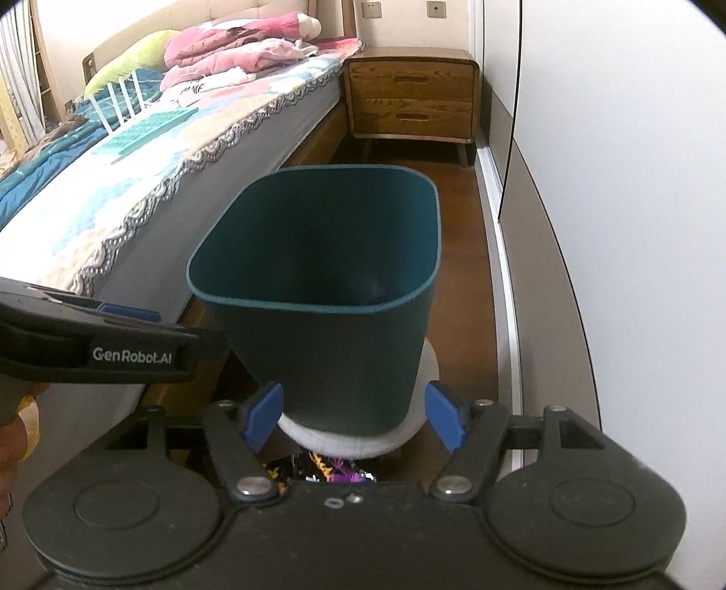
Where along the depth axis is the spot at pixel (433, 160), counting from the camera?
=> Approximately 1.269 metres.
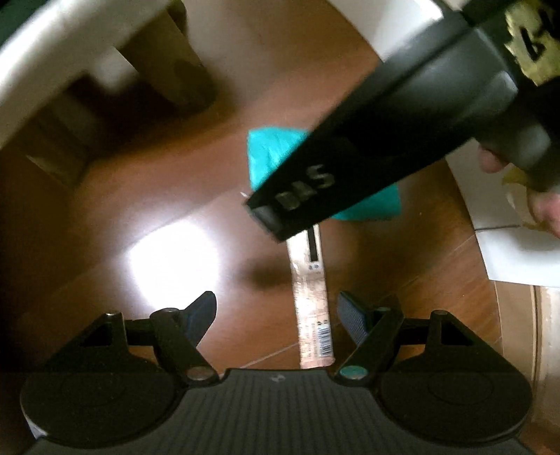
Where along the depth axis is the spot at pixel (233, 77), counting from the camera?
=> Approximately 0.217 metres.
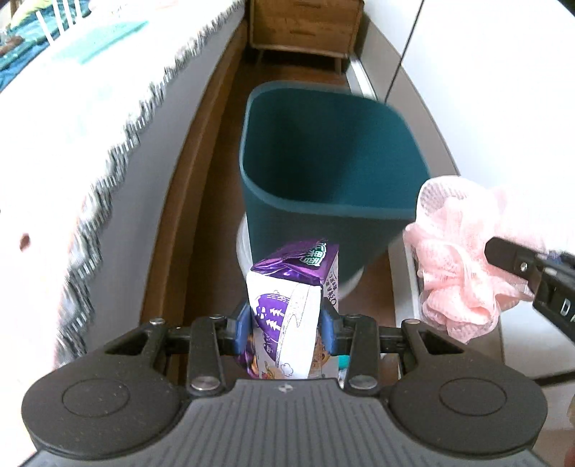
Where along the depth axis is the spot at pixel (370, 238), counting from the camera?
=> Approximately 0.295 metres.
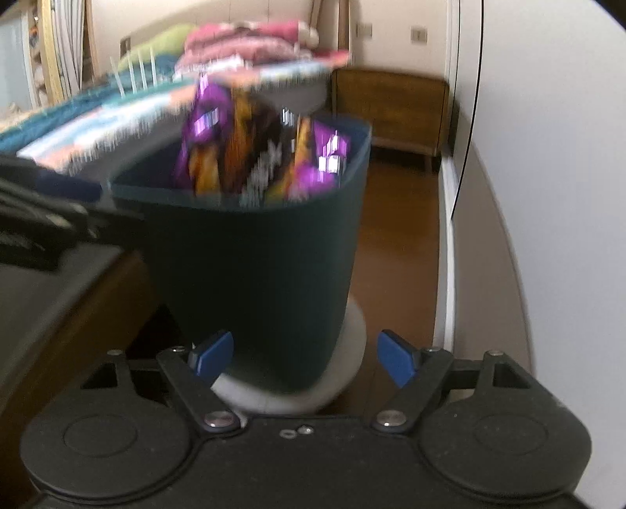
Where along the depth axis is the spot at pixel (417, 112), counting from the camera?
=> Approximately 1.005 metres.
